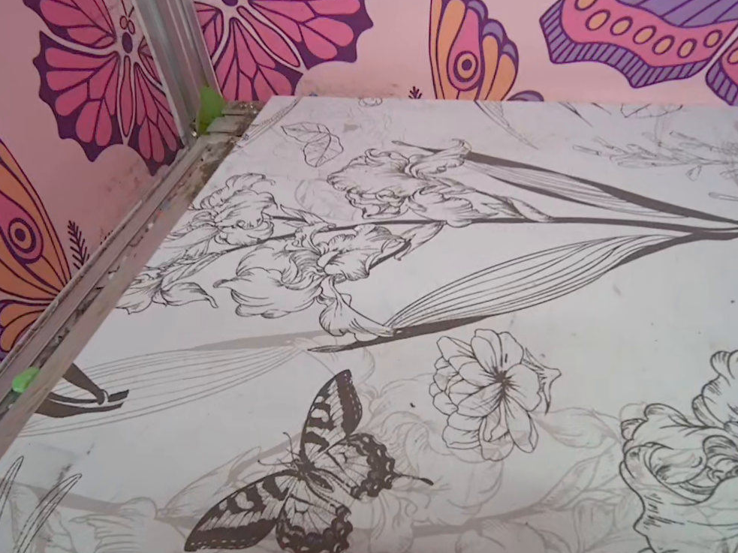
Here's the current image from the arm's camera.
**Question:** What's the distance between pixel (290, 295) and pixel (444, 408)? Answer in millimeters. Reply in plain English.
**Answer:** About 107 millimetres, straight-line.

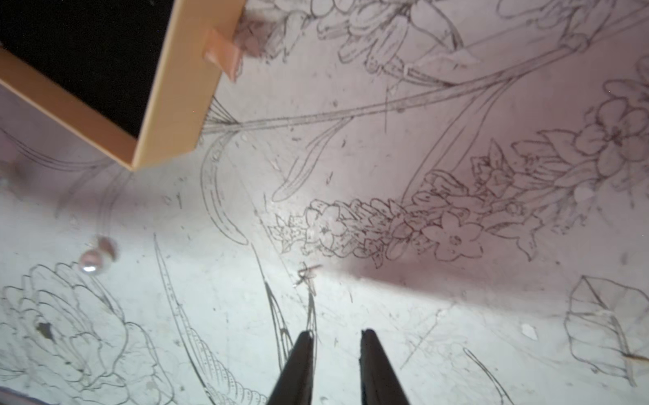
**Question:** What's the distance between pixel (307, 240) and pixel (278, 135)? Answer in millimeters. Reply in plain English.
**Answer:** About 44 millimetres, straight-line.

